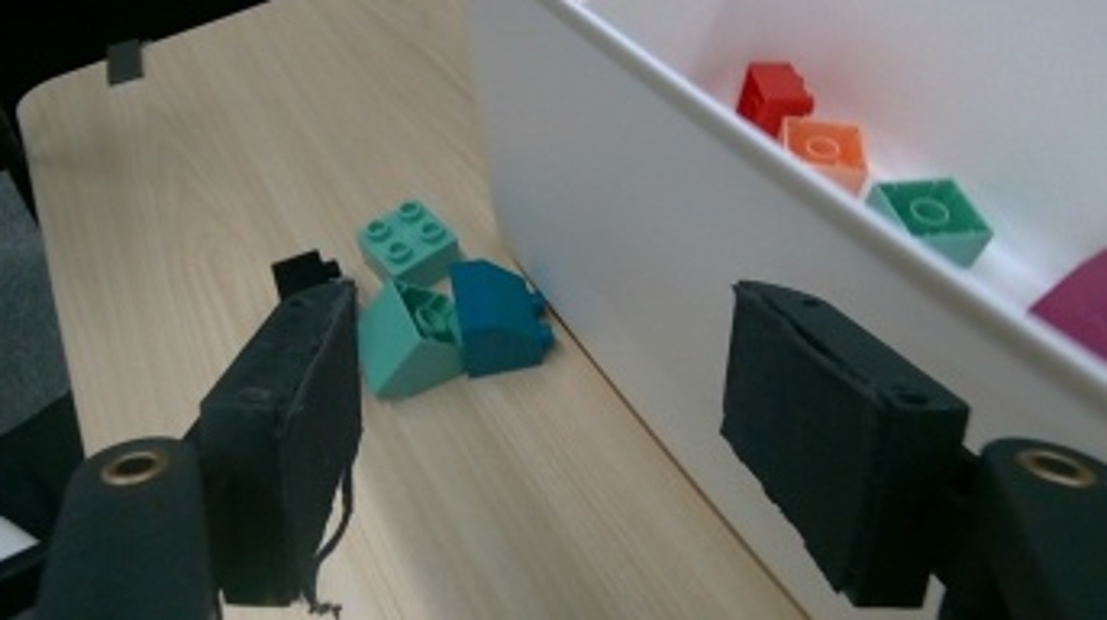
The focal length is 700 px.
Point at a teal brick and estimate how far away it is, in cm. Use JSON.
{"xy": [411, 247], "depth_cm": 28.2}
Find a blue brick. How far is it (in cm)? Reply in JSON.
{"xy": [501, 308], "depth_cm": 24.9}
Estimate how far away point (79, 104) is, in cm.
40.7
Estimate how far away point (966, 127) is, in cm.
26.9
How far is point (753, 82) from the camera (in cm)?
30.6
